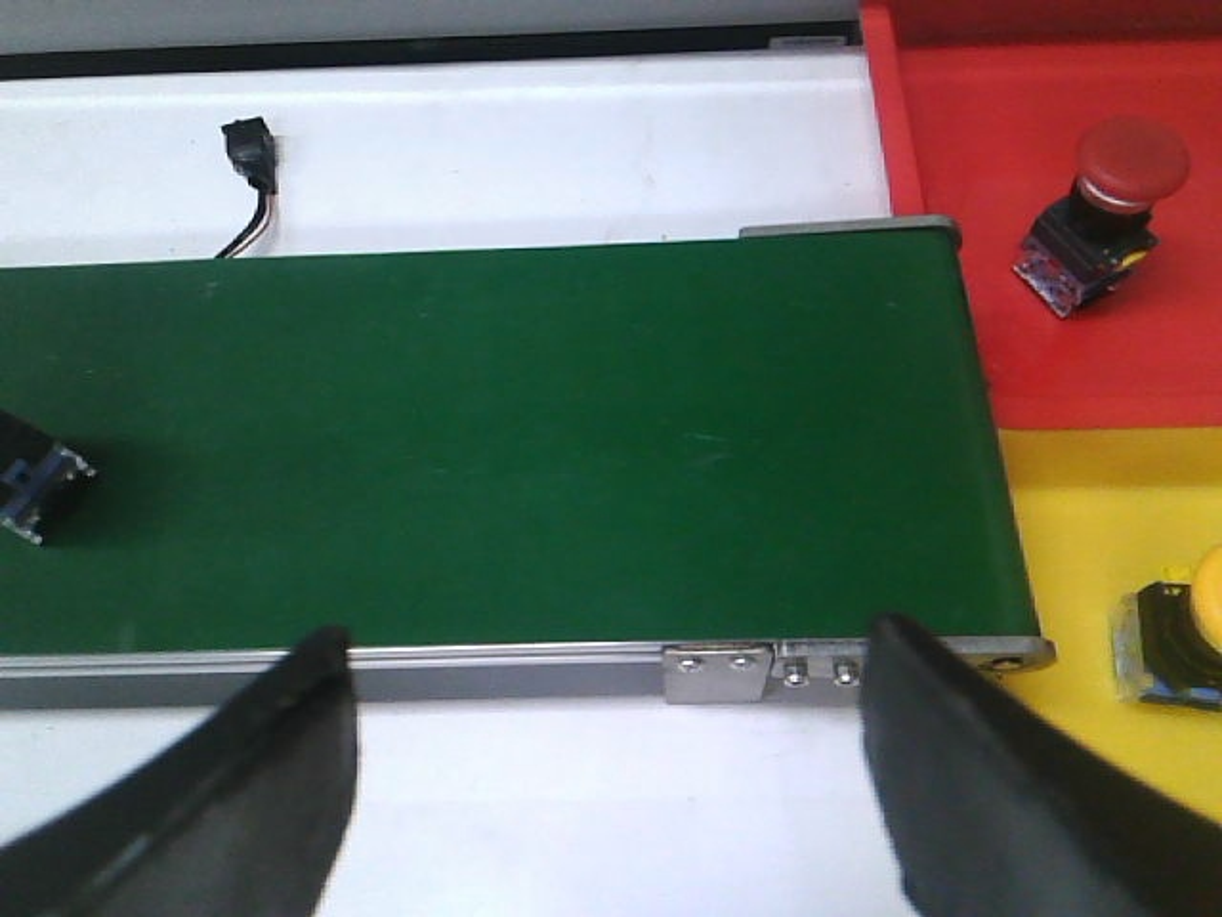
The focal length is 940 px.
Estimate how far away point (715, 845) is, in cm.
31.5
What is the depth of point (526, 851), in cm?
31.9
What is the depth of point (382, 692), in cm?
32.5
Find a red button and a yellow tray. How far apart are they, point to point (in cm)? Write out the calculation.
Red button: at (1131, 157), depth ≈ 34.0 cm
Yellow tray: at (1117, 507), depth ≈ 35.7 cm
Offset in the image plane ≈ 12.7 cm
Depth offset = 35.7 - 34.0 = 1.7 cm
Distance = sqrt(offset in the image plane^2 + depth offset^2) = sqrt(12.7^2 + 1.7^2) = 12.8 cm
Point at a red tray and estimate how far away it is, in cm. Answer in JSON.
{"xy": [990, 90], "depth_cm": 45.8}
